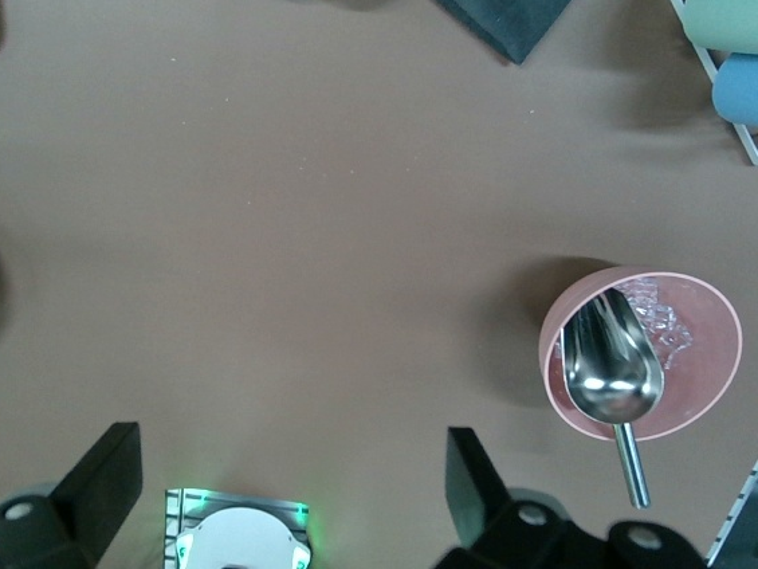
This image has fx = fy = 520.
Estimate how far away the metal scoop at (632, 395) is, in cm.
52.0
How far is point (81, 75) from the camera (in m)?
0.532
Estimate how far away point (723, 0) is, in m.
0.430
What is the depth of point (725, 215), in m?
0.568
